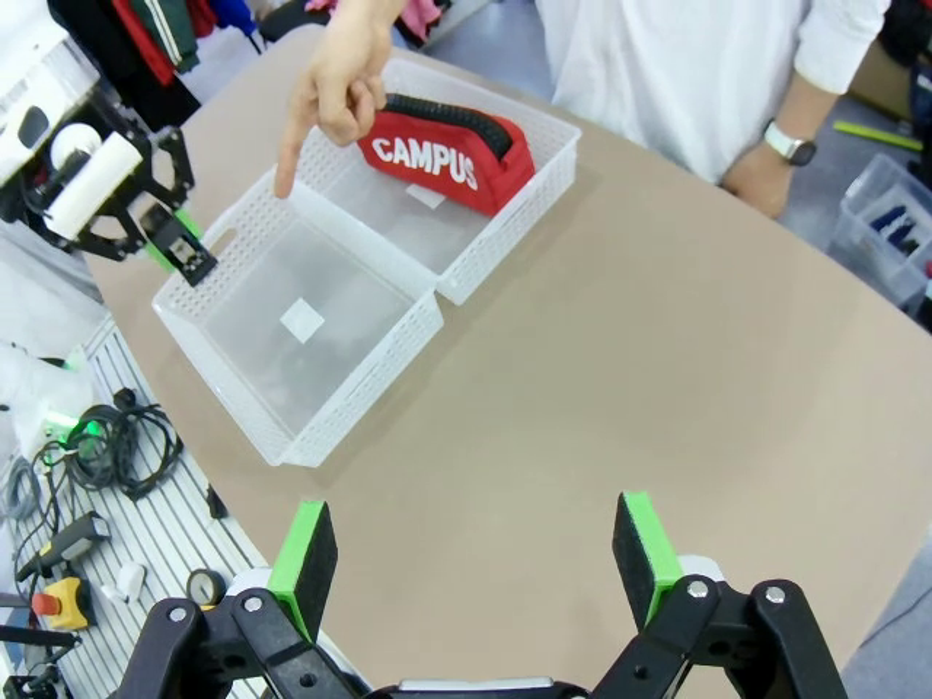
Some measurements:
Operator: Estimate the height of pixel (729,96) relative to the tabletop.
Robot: 3.4 cm
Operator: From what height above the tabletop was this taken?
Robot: 45.4 cm
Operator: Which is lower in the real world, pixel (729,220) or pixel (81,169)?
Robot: Pixel (729,220)
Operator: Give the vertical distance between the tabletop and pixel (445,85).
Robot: 6.5 cm
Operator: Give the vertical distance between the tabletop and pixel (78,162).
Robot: 32.0 cm
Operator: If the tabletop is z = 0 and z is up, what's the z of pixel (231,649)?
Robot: 36.8 cm
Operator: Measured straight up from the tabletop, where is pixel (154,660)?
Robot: 38.3 cm
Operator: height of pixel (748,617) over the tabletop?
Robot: 34.4 cm
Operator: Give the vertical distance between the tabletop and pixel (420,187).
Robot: 0.0 cm
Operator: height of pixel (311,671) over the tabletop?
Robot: 37.3 cm
